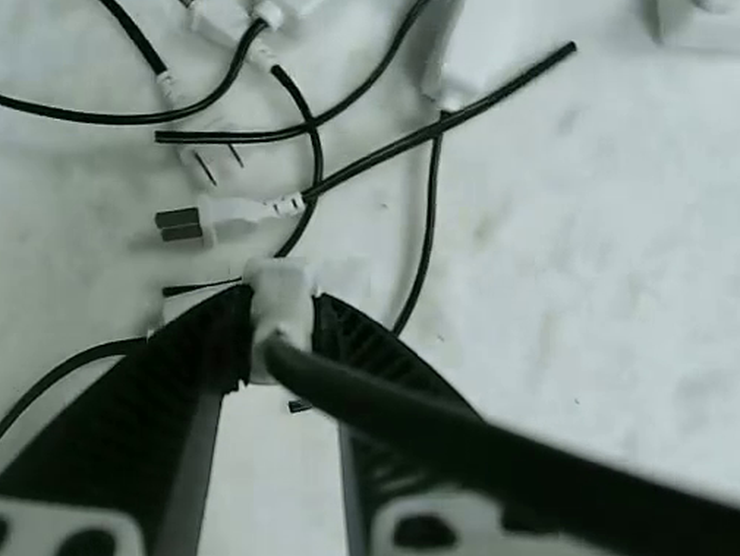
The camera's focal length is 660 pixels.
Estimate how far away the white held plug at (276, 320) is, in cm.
13.2
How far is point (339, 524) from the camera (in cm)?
22.0
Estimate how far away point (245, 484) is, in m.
0.226
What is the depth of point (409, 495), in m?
0.081
